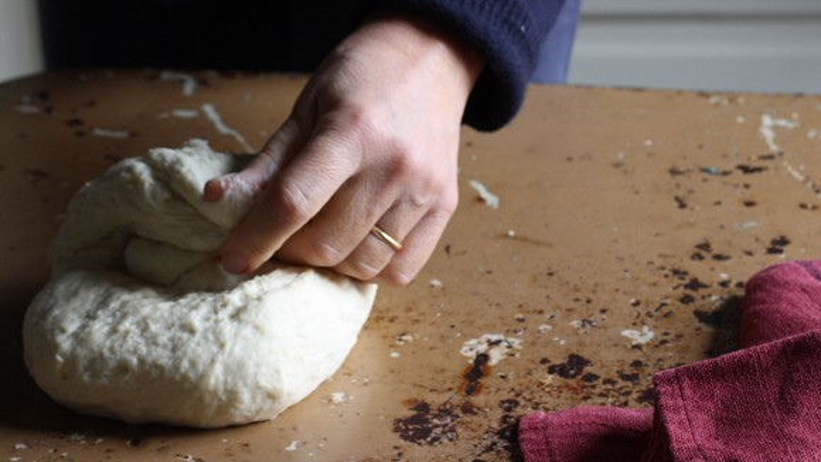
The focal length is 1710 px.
the point at (48, 106) / the dough near (179, 305) distance: 401 mm.
depth order the dough near (179, 305) vs the point at (48, 106) - farther: The point at (48, 106).
farther object (the point at (779, 149) | the point at (132, 274)): The point at (779, 149).
depth of the point at (149, 38): 1348 mm.
real distance the point at (149, 38) to the point at (132, 274): 413 mm.
